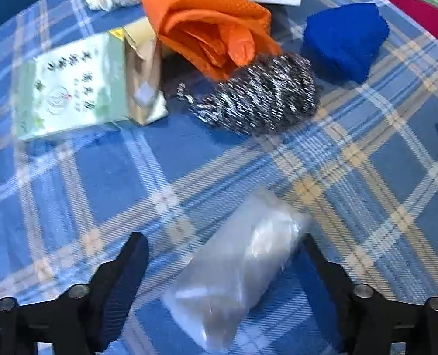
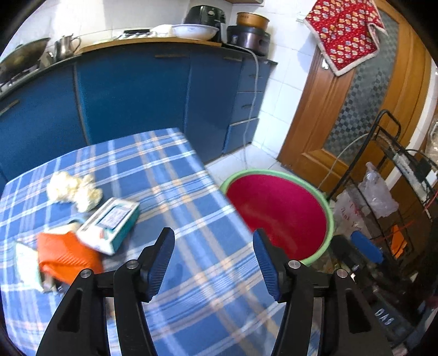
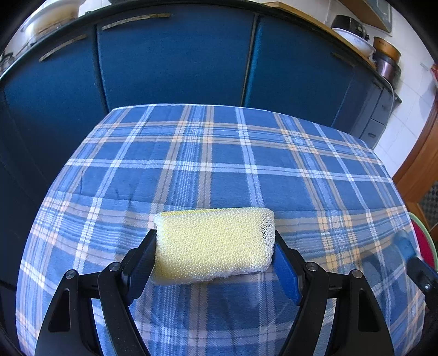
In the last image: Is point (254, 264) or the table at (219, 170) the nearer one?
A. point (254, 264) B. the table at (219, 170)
A
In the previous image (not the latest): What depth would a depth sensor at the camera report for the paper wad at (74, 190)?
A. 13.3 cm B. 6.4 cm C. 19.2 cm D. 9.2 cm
C
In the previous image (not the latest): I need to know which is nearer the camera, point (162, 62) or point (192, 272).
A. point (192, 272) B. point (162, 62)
A
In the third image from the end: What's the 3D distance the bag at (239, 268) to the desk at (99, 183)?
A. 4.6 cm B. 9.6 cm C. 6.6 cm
B
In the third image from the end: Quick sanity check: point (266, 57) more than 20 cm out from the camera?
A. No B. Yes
A
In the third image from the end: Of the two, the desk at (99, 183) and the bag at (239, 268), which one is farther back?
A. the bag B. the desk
B
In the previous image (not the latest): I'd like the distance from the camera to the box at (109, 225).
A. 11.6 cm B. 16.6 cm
B
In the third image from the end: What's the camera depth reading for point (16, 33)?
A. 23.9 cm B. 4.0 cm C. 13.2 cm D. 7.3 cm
A
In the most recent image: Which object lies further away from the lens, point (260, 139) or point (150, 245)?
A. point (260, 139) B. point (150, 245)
A
